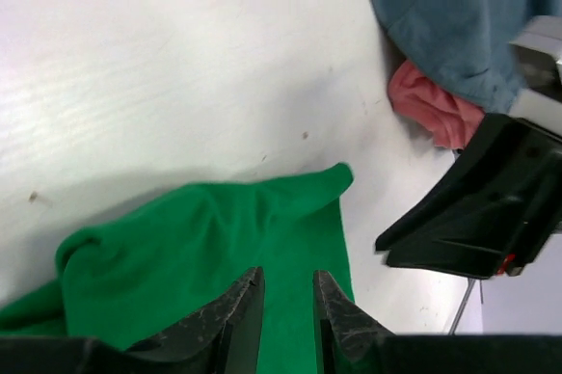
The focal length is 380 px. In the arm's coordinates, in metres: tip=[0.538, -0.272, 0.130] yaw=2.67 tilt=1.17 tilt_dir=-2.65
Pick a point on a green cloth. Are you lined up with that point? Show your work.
Green cloth: pixel (136, 272)
Going straight down, the gripper lands at: (176, 265)
Error right in the picture ≈ -0.022 m
Error up in the picture ≈ -0.001 m
Picture right, in the arm's axes = (cos(yaw), sin(yaw)) = (cos(2.67), sin(2.67)) = (-0.891, 0.454)
Picture up, in the arm's axes = (-sin(yaw), cos(yaw)) = (-0.454, -0.891)
Move = error right * picture right + error up * picture up = -0.022 * (-0.891, 0.454) + (-0.001) * (-0.454, -0.891) = (0.020, -0.009) m
New position = tip + move = (0.538, -0.272) + (0.020, -0.009) = (0.558, -0.281) m
Distance to move = sqrt(0.020^2 + (-0.009)^2) = 0.022 m
Lined up (within 0.02 m)? 0.022 >= 0.02, so no
